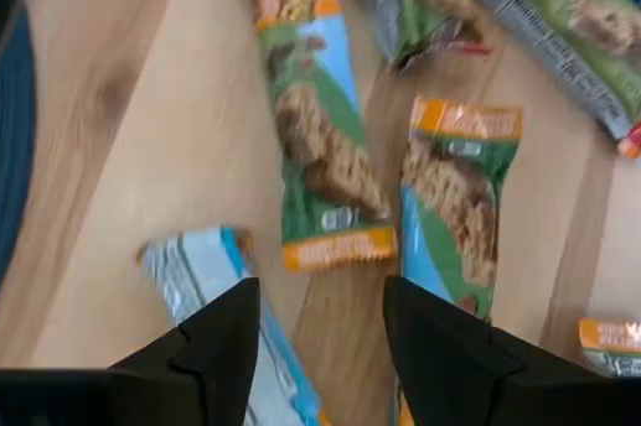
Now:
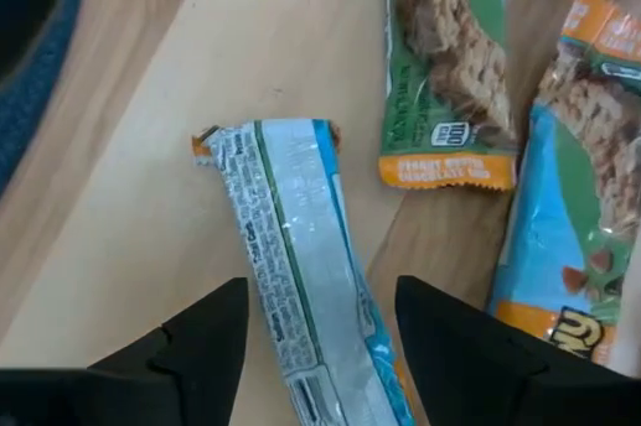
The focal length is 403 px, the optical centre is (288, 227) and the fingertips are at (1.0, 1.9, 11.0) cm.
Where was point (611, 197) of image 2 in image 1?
[469, 253]
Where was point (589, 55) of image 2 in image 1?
[437, 138]
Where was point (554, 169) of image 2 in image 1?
[422, 236]
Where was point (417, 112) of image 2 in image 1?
[304, 207]
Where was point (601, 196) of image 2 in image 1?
[462, 253]
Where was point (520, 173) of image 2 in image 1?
[400, 241]
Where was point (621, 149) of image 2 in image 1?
[470, 213]
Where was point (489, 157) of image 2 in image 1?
[372, 231]
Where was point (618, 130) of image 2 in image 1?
[465, 198]
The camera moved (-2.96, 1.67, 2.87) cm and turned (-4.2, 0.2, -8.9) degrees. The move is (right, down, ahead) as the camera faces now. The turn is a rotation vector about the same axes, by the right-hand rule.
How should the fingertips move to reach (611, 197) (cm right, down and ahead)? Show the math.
Match in image 1: (469, 253)
Lens distortion: small
Without the rotation = (469, 253) rotated by (4.2, -0.2, 8.9) degrees = (463, 251)
Disparity in x = 463 - 611 = -148 px
Pixels from centre = 463 - 288 = 175 px
Depth = (focal length * move right - pixels from centre * move ahead) / disparity = (403 * (-2.96) - 175 * 2.87) / (-148) = (-1192.88 - 502.25) / (-148) = -1695.13 / (-148) = 11.5 cm
Right of the camera: about 9.4 cm
Down from the camera: about -0.9 cm
From the fingertips = (right, down, depth) - fingertips = (9.4, -0.9, 11.5) - (1.0, 1.9, 11.0) = (8.4, -2.8, 0.5) cm
If I closed now, would that point be between the fingertips? no
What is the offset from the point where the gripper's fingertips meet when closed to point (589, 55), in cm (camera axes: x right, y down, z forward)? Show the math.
Match in image 1: (437, 138)
Lens distortion: small
Without the rotation = (437, 138) rotated by (4.2, -0.2, 8.9) degrees = (452, 131)
Disparity in x = 452 - 589 = -137 px
Pixels from centre = 452 - 288 = 164 px
Depth = (focal length * move right - pixels from centre * move ahead) / disparity = (403 * (-2.96) - 164 * 2.87) / (-137) = (-1192.88 - 470.68) / (-137) = -1663.56 / (-137) = 12.1 cm
Right of the camera: about 9.2 cm
Down from the camera: about -5.3 cm
From the fingertips = (right, down, depth) - fingertips = (9.2, -5.3, 12.1) - (1.0, 1.9, 11.0) = (8.2, -7.2, 1.1) cm
If I closed now, would that point be between the fingertips? no
